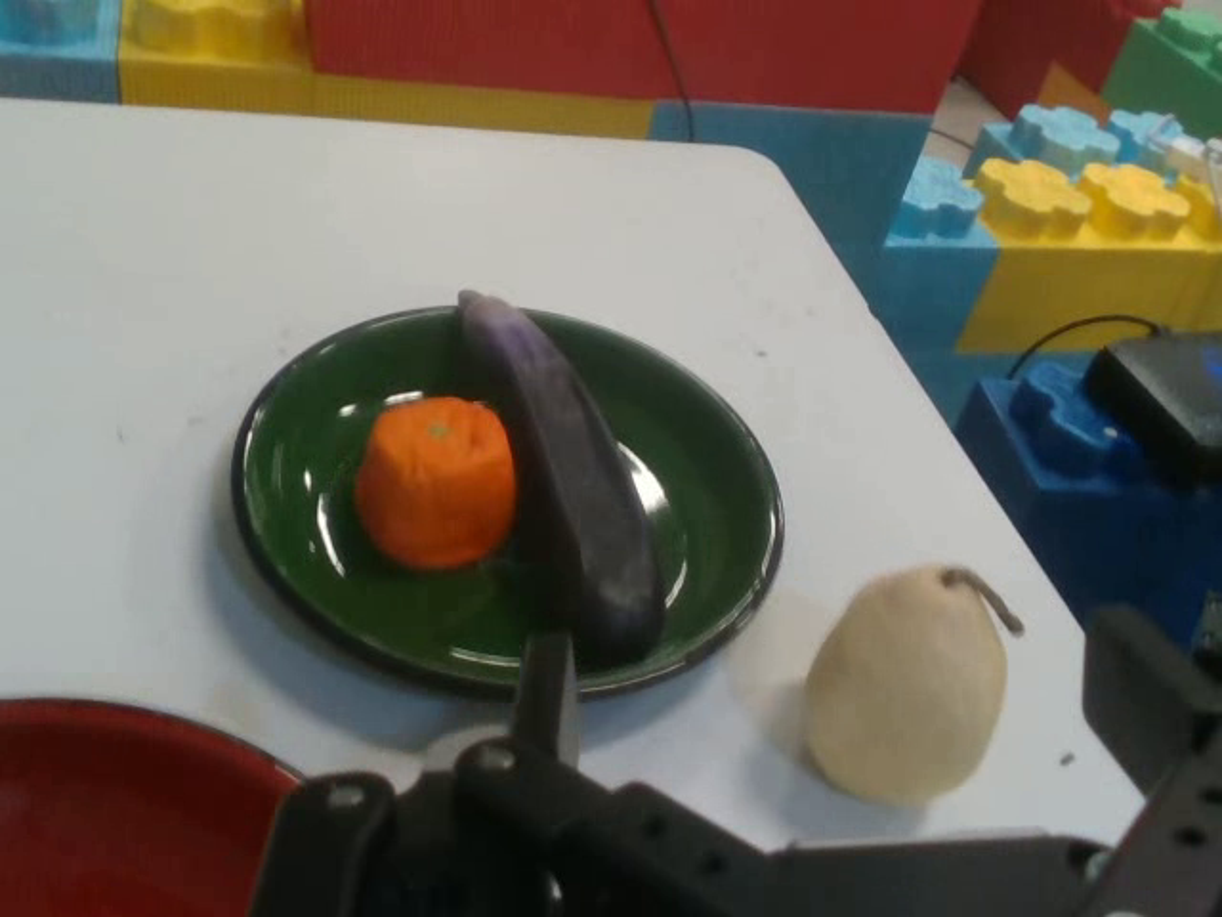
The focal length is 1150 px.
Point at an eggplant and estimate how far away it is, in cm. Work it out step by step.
Position in the image: (583, 524)
Edges: (519, 488), (617, 449)
Size in the image = √((617 − 519)² + (488 − 449)²) = 105 px
True size ≈ 4.2 cm
Distance from the camera = focal length × true size ÷ size in the image = 1150 × 4.2 ÷ 105 = 46.0 cm
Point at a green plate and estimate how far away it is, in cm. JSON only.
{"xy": [451, 631], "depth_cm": 44.4}
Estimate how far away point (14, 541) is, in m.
0.436
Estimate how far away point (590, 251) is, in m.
0.665
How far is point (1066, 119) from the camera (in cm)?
151.8
